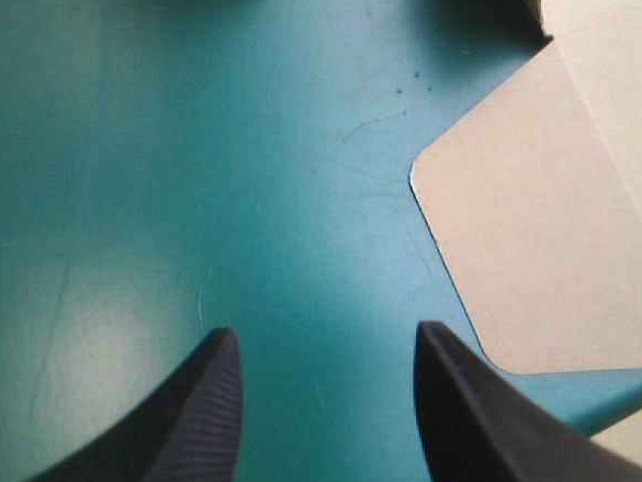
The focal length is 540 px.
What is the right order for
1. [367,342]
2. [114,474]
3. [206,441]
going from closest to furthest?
[114,474], [206,441], [367,342]

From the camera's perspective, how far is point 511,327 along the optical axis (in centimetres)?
28.0

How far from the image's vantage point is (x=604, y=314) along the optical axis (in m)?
0.280

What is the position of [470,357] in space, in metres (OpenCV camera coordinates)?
(0.027, 0.021, 0.100)

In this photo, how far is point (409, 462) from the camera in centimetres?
27.4

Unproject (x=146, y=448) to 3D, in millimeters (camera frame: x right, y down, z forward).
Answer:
(-23, 28, 75)

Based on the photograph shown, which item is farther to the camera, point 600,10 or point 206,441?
point 600,10

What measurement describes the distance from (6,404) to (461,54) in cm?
30.1

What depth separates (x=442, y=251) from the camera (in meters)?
0.285

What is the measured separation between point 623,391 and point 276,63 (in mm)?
248

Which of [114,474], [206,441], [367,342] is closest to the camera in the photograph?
[114,474]

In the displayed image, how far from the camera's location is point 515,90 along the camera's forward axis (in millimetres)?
295

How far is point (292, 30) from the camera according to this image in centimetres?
30.2

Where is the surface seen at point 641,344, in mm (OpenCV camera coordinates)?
(161, 52, 278)

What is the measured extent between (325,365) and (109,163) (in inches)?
6.22

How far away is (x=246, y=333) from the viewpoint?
0.283m

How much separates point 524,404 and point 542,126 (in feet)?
0.794

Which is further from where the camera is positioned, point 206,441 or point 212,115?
point 212,115

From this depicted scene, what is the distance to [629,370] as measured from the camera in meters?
0.277

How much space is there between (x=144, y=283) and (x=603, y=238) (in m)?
0.240

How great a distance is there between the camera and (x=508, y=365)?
0.278 m

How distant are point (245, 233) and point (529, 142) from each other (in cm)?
16.0
